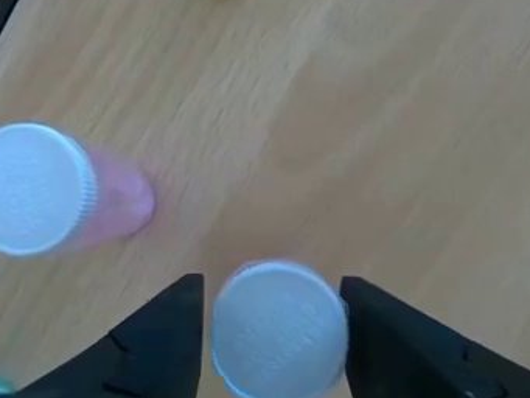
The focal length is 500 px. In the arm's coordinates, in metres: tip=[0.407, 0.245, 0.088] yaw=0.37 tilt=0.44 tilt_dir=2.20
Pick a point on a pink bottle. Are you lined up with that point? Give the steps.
Pink bottle: at (280, 335)
Going straight down, the gripper lands at: (274, 300)
Gap right in the image ≈ 0.002 m
Gap up in the image ≈ -0.004 m
Image right, in the arm's axes = (cos(yaw), sin(yaw)) = (cos(0.37), sin(0.37)) = (0.932, 0.362)
Image up, in the arm's axes = (-sin(yaw), cos(yaw)) = (-0.362, 0.932)
Move = gap right × image right + gap up × image up = 0.002 × (0.932, 0.362) + (-0.004) × (-0.362, 0.932) = (0.003, -0.003) m
New position = tip + move = (0.407, 0.245) + (0.003, -0.003) = (0.410, 0.242) m
Length of the move = √(0.003² + (-0.003)²) = 0.004 m
Lined up (within 0.02 m)? 0.004 < 0.02, so yes
